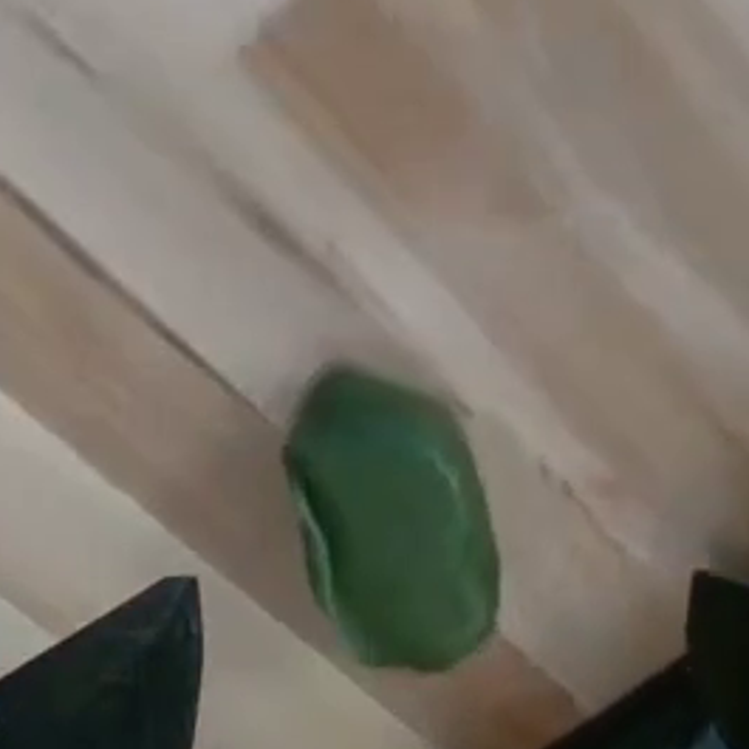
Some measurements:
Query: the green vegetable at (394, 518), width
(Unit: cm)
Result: 4.3 centimeters
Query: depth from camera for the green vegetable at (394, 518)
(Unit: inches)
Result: 8.1 inches
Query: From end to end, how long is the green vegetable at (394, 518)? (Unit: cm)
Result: 7.7 centimeters
